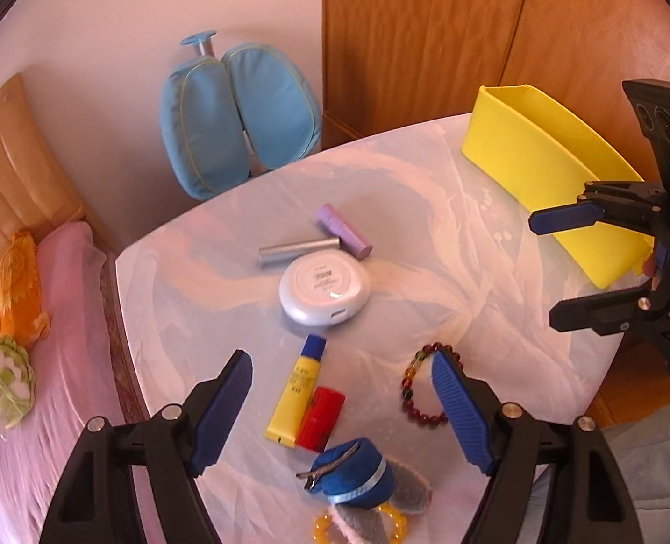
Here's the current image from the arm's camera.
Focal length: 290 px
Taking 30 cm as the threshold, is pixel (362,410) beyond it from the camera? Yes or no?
no
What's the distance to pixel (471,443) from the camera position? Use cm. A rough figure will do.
7 cm
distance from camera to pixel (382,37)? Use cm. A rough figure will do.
65 cm
